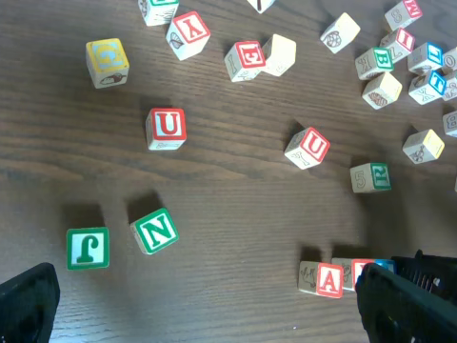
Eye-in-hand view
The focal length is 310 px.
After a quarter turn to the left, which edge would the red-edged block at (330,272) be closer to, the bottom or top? top
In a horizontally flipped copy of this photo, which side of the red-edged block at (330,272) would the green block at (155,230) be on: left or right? right
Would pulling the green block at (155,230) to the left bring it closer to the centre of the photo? no
